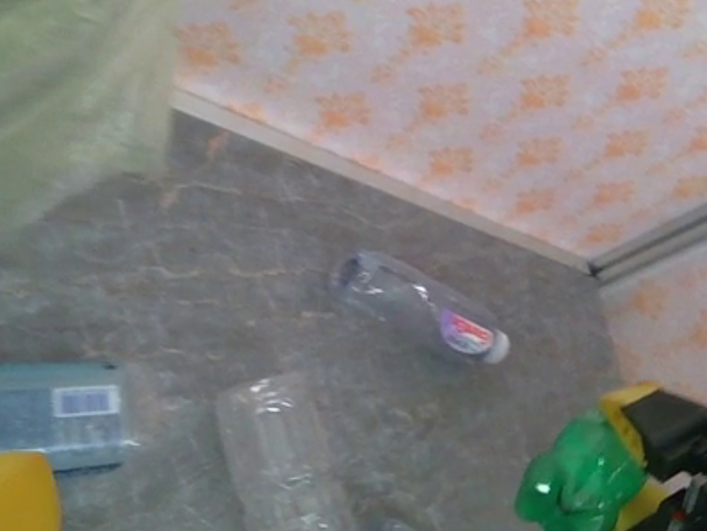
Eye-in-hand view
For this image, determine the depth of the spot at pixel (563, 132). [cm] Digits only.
70.4
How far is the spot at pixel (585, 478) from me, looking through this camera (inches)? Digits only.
17.3
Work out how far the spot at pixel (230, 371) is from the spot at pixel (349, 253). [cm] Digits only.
17.5
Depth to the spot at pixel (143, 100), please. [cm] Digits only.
20.2
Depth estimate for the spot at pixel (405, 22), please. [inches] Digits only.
22.0
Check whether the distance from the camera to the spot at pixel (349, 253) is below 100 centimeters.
Yes.
